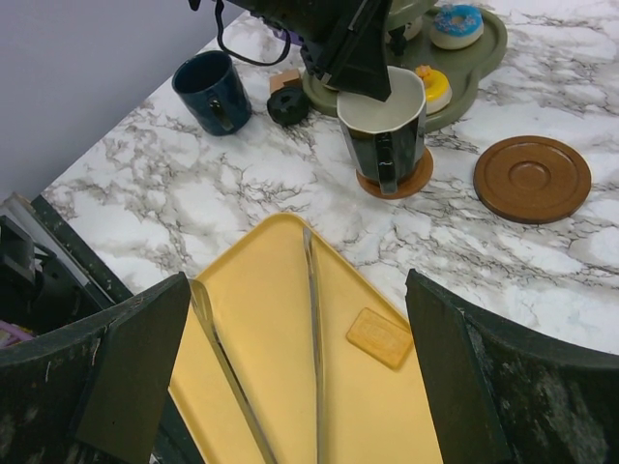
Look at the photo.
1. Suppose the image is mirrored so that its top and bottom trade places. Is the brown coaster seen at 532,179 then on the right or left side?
right
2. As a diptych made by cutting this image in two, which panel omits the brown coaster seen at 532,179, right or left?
left
